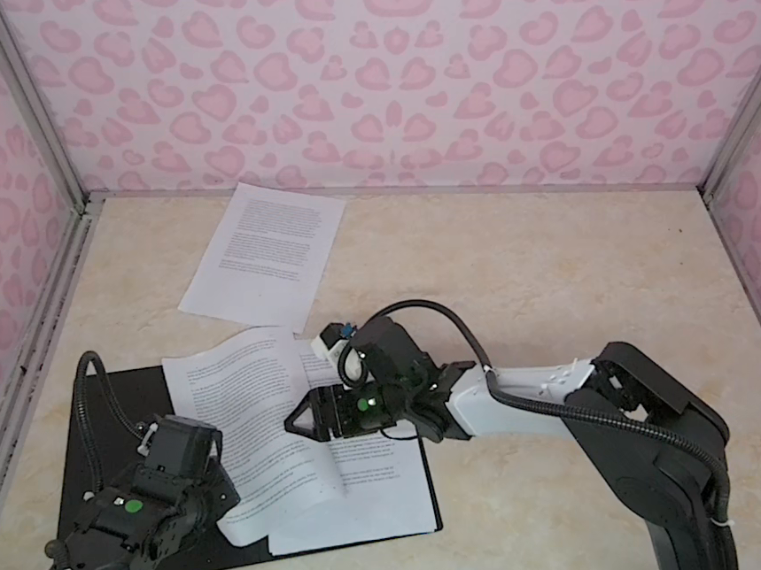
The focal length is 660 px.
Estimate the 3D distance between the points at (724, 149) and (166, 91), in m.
0.986
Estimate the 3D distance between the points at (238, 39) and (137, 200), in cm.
38.2
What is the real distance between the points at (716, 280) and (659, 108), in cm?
30.6
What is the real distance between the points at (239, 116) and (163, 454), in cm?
64.4
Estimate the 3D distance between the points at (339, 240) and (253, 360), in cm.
28.1
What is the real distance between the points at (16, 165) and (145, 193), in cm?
23.4
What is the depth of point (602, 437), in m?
0.523
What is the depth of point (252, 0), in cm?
98.8
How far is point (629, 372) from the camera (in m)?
0.556
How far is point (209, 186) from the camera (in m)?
1.261
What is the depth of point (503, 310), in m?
1.069
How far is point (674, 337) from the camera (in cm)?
104.3
